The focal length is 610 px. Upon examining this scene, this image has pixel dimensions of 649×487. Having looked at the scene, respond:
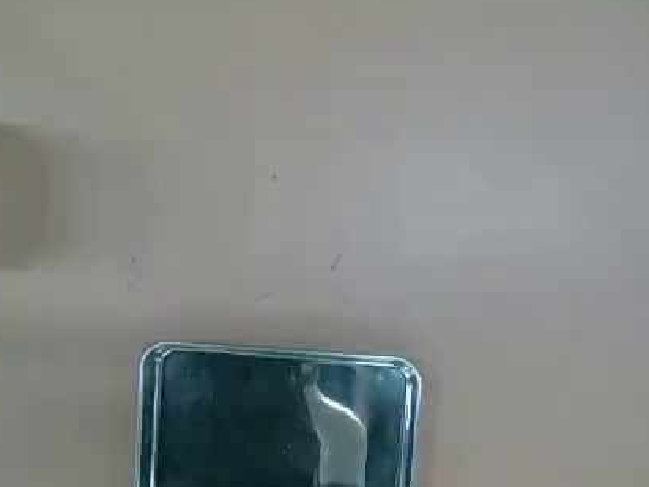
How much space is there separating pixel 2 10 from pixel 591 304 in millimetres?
622

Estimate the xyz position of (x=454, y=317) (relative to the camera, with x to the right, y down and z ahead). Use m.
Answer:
(0.124, 0.071, 0.573)

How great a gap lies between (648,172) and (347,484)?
1.349 feet

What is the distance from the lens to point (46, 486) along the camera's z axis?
0.591 metres

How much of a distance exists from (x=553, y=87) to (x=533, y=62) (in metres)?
0.030

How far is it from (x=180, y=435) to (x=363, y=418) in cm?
17.6

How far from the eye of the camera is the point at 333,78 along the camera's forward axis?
0.585 metres

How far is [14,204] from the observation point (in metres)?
0.602

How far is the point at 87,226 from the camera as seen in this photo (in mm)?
597

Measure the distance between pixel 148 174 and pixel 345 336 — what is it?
242mm

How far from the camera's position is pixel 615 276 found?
1.846 ft

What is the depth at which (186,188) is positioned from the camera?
0.592 metres

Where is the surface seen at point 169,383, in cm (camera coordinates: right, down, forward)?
(-14.7, 13.4, 58.0)

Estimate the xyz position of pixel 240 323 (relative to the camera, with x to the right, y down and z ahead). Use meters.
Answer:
(-0.080, 0.078, 0.586)

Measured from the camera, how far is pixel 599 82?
0.568 m

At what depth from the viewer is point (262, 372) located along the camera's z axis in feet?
1.887

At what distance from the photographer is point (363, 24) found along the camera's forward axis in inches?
23.02

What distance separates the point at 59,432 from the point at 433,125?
0.466 m
